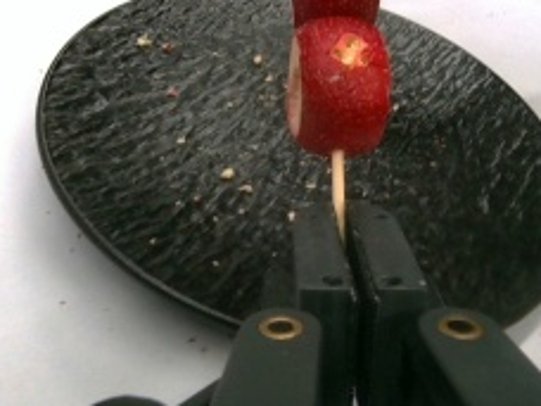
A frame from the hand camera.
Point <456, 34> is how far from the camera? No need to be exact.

33 cm

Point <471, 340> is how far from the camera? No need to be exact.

7 cm

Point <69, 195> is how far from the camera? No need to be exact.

15 cm

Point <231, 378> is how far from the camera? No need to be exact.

6 cm

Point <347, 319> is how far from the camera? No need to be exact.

8 cm

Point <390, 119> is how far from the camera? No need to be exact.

23 cm

